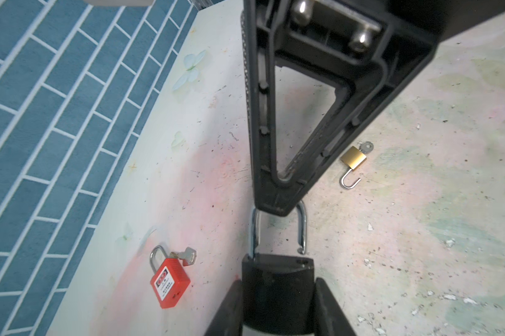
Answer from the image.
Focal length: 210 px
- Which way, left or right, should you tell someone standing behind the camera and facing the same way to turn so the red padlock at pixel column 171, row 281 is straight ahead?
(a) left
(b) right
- a
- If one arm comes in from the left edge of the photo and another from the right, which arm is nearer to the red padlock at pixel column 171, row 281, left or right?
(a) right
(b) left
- b
